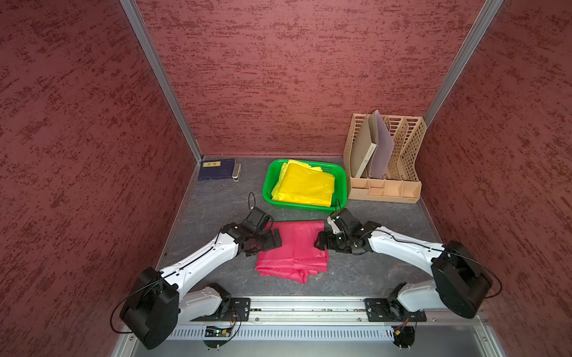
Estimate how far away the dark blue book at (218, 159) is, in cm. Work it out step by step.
Physical span ≈ 17.9 cm
Opposite edges: (201, 160), (234, 158)
Apparent span = √((234 - 201)² + (160 - 158)²) = 33 px
Focal length ≈ 220 px
Distance from the camera = focal length · physical span / apparent span = 220 · 17.9 / 33 = 119.3 cm
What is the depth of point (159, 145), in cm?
90.7
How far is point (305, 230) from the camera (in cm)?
89.9
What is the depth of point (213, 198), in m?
1.05
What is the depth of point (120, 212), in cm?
70.1
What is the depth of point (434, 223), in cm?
102.6
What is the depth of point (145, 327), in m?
0.41
